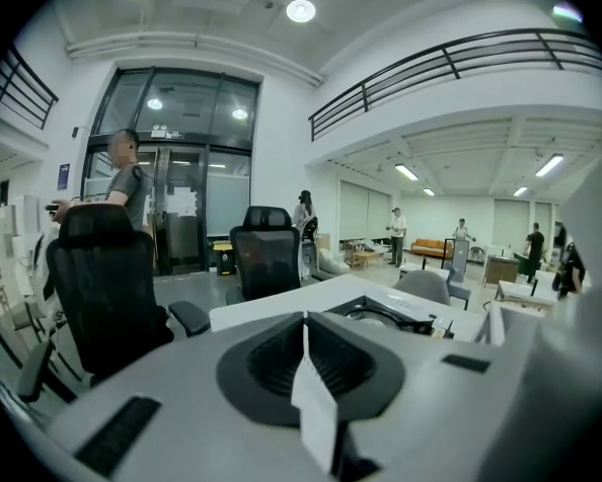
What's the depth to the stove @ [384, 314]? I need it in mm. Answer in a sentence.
Looking through the camera, the stove @ [384, 314] is about 312 mm away.

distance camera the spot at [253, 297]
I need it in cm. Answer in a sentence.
From the viewpoint of this photo, the spot at [253, 297] is 97.7 cm away.

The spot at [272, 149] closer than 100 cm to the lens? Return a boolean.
false

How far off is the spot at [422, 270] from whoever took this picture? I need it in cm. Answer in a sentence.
Relative to the camera, the spot at [422, 270] sits at a depth of 78.1 cm.

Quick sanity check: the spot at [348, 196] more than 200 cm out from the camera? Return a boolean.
true

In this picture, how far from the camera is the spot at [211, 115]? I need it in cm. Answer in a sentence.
The range from the camera to the spot at [211, 115] is 229.1 cm.

